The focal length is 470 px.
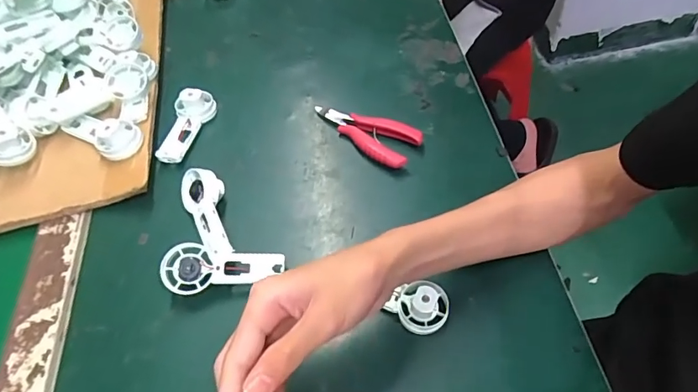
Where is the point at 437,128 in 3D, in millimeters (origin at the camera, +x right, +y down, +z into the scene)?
(95, -71, 488)

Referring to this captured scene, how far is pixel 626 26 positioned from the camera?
1.381 metres

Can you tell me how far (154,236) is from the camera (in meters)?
0.440

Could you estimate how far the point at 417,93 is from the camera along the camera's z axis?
519 mm

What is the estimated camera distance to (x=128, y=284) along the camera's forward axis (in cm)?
41.8

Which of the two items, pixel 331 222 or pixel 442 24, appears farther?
pixel 442 24

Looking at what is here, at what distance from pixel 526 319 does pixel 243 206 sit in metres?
0.270

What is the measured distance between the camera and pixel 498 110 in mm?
1463

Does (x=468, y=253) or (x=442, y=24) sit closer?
(x=468, y=253)

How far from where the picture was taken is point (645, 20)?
1381 mm

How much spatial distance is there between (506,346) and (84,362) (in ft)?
1.051

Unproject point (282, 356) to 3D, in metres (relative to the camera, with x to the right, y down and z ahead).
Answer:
(-0.035, 0.090, 0.269)

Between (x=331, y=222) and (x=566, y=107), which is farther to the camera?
(x=566, y=107)

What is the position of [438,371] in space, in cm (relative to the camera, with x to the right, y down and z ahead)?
(6.9, 13.3, 35.2)

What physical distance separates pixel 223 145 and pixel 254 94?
0.081 meters

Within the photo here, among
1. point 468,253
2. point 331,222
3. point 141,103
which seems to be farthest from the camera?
point 141,103

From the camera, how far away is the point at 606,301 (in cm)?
105.8

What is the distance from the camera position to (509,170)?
1.482 ft

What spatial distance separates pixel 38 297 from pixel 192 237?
0.129 metres

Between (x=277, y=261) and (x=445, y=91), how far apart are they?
10.62 inches

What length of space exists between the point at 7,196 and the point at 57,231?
0.064 m

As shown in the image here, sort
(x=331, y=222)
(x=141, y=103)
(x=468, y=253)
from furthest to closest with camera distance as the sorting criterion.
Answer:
(x=141, y=103)
(x=331, y=222)
(x=468, y=253)

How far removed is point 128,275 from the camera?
1.387 ft
